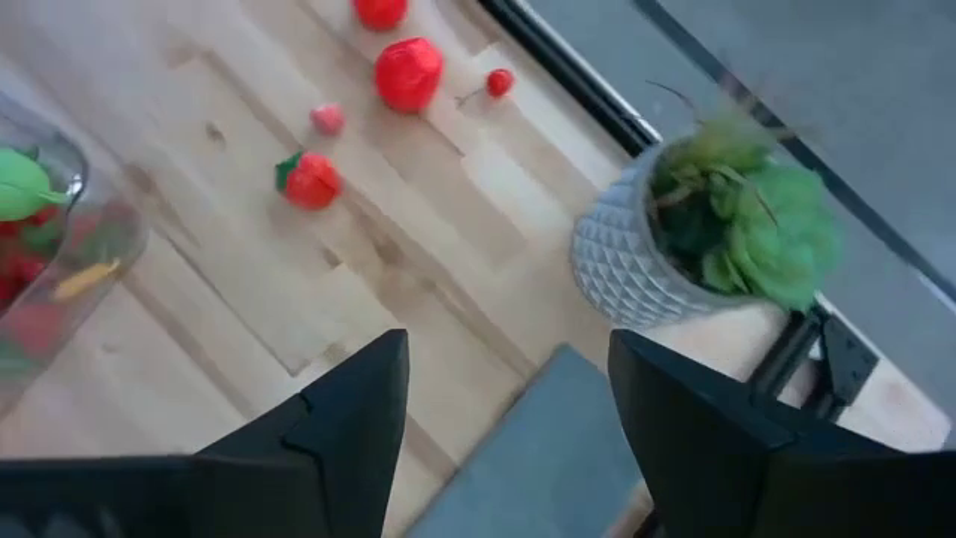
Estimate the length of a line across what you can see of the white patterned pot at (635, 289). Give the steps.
Physical span ≈ 11.0 cm
Edge pixels: (607, 190), (679, 320)
Span in the image = √((679 - 607)² + (320 - 190)²) = 149 px
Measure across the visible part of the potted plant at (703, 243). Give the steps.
Physical span ≈ 11.3 cm
Edge pixels: (691, 135), (712, 310)
Span in the image = √((712 - 691)² + (310 - 135)²) = 176 px
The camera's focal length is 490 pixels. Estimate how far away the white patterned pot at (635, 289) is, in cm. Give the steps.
Distance = focal length · physical span / span in the image = 490 · 11.0 / 149 = 36.2 cm
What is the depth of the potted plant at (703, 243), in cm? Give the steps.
Distance = focal length · physical span / span in the image = 490 · 11.3 / 176 = 31.5 cm
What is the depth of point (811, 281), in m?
0.301
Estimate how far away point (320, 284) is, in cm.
39.2
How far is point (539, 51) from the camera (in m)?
0.472
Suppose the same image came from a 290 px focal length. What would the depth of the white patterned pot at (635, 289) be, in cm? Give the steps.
Distance = focal length · physical span / span in the image = 290 · 11.0 / 149 = 21.4 cm
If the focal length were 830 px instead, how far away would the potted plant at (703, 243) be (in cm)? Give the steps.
Distance = focal length · physical span / span in the image = 830 · 11.3 / 176 = 53.3 cm
